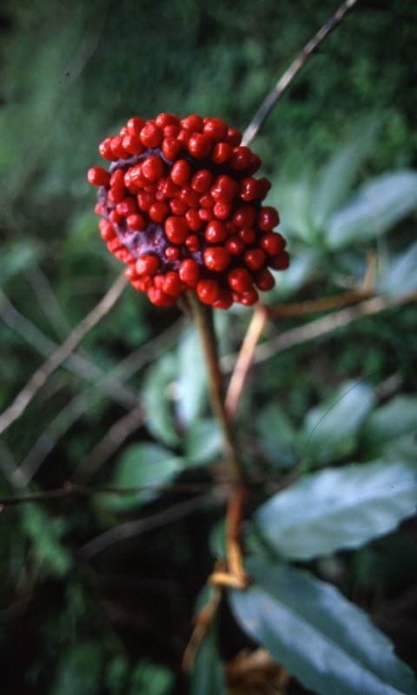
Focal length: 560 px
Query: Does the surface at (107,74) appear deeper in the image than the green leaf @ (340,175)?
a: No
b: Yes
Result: b: Yes
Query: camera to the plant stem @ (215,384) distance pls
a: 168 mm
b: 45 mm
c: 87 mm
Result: a: 168 mm
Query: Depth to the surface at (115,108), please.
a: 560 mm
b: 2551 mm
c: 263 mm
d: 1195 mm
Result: c: 263 mm
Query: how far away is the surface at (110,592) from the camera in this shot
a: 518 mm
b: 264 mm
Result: b: 264 mm
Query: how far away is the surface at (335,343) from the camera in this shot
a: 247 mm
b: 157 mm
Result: a: 247 mm
